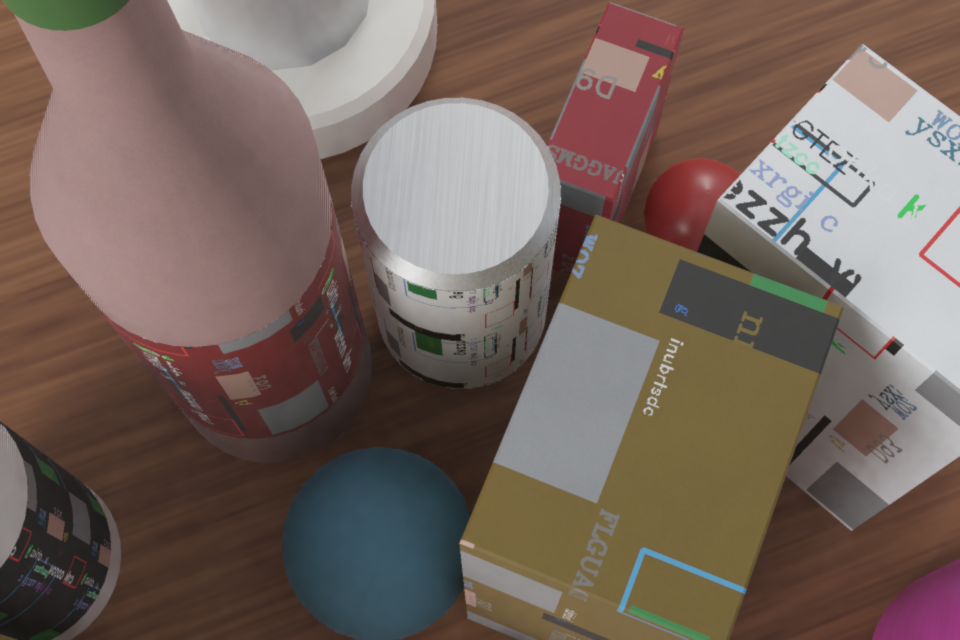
Straight-line distance, the box at pixel (872, 256) to the ball at pixel (376, 544)? Round it. Reply in plain English.
Estimated: 18 cm.
Depth order question: does the spot at pixel (692, 23) come after the can at pixel (458, 238) going away from the camera? Yes or no?
yes
What depth does the camera see the ball at pixel (376, 544) at? Round it. Reply in plain English.
I'd estimate 46 cm.
For the box at pixel (872, 256) and the spot at pixel (650, 20), whose distance to the camera is larger? Reply in plain English.
It would be the spot at pixel (650, 20).
Please tell me the depth of the spot at pixel (360, 188) as seen from the camera. Round it. Reply in plain English.
I'd say 44 cm.
Let me know the depth of the spot at pixel (429, 93). Round it. Reply in plain English.
That's 59 cm.
Estimate the extra distance from the camera to the spot at pixel (260, 47) compared with the spot at pixel (169, 20). Round it. Reply in plain English.
by 23 cm
